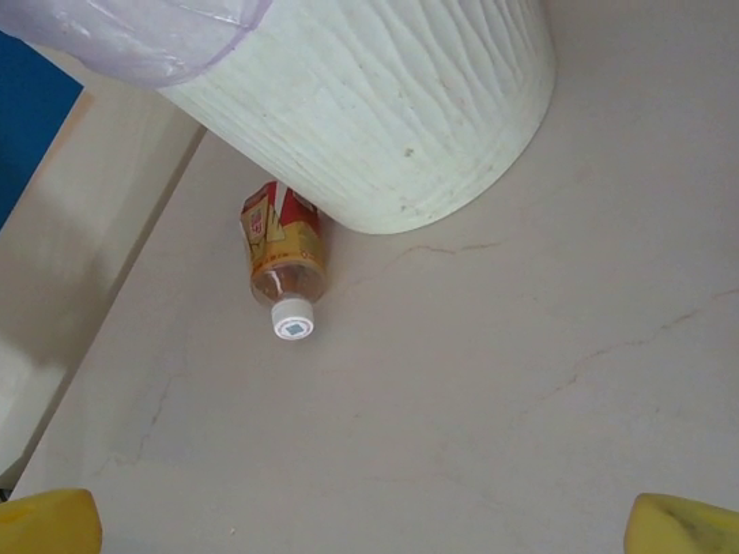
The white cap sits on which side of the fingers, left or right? To grasp the white cap, the jaws have to slide left.
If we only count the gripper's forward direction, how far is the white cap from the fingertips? The along-axis distance from the fingertips to the white cap works out to 27.7cm.
